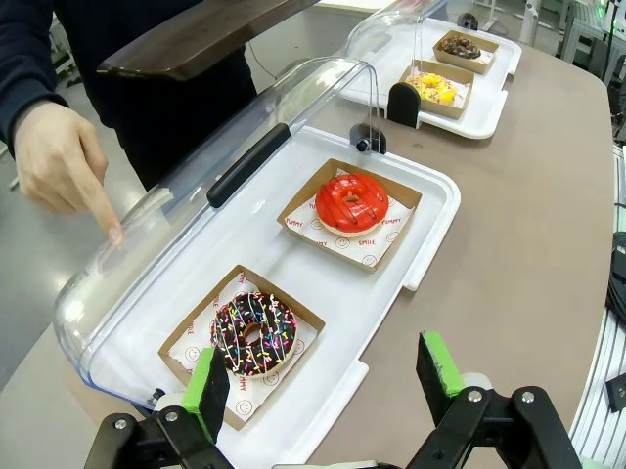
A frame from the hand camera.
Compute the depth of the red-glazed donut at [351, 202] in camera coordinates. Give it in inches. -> 17.2
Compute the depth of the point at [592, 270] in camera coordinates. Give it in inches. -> 15.1
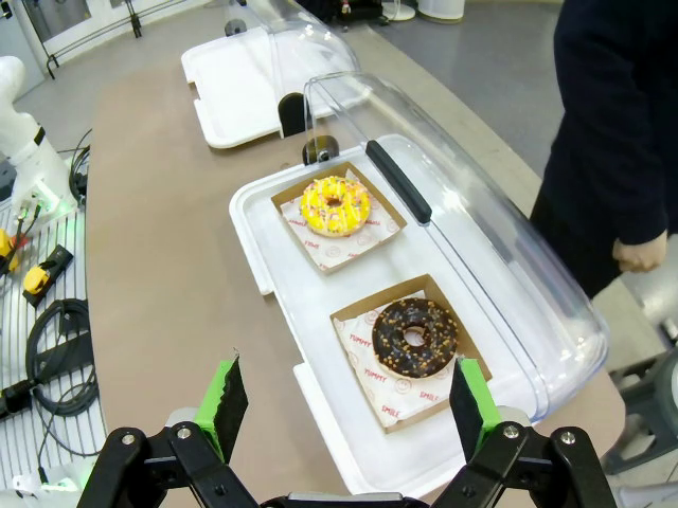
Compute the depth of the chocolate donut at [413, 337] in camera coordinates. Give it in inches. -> 16.0
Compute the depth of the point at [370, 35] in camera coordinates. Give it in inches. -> 102.7
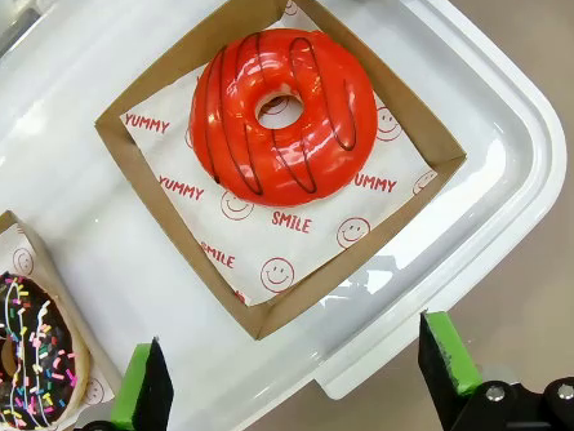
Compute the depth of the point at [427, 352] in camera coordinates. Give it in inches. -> 5.1
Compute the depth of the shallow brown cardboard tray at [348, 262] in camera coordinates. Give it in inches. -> 8.9
